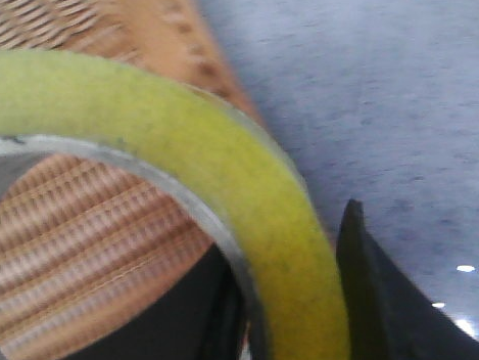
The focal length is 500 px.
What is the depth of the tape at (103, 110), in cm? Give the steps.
Real size ≈ 8.1 cm
Opposite edges: (8, 52), (348, 349)
Size in the image = √((348 − 8)² + (349 − 52)²) = 451 px
Depth = focal length × real size ÷ size in the image = 500 × 8.1 ÷ 451 = 9.0 cm
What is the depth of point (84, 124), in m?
0.09
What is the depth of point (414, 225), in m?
0.27
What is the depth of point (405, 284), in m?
0.09
